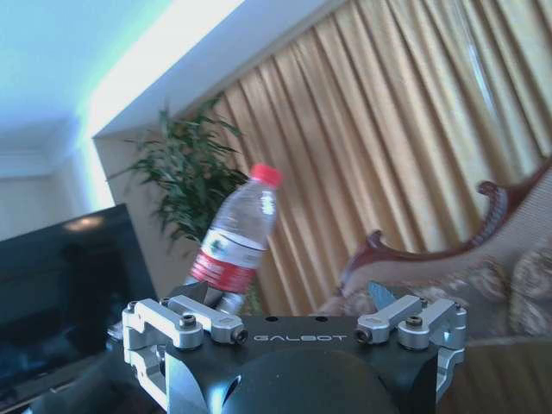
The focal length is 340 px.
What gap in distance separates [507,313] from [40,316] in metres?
2.552

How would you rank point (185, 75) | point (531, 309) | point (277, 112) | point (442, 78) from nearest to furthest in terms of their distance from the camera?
point (531, 309), point (442, 78), point (185, 75), point (277, 112)

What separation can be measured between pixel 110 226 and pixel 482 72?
256.3cm

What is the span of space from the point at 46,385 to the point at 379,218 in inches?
93.62

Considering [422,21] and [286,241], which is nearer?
[422,21]

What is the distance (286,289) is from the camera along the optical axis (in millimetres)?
2823

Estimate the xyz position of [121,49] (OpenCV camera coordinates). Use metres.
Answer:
(-0.986, -1.039, 2.175)

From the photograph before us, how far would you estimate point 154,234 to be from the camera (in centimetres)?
288.2

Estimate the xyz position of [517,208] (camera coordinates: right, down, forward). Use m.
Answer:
(1.071, -0.004, 1.468)

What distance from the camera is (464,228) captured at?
2.072 meters

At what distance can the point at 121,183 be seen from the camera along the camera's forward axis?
109.70 inches

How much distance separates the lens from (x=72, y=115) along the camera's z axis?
8.998ft

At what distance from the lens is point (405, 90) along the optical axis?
2.126 metres

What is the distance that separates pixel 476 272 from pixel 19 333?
2.575 m

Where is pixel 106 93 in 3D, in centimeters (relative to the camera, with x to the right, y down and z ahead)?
(-123.5, -86.0, 248.7)

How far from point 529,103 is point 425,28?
2.372 feet

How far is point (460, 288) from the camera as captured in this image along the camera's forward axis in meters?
1.404

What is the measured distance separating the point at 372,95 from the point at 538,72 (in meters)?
0.881

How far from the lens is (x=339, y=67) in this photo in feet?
7.665

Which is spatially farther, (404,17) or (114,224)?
(114,224)

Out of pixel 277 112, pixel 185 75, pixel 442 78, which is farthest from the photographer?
pixel 277 112

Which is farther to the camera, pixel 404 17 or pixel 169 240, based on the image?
pixel 169 240

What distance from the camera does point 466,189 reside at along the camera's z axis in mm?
2035
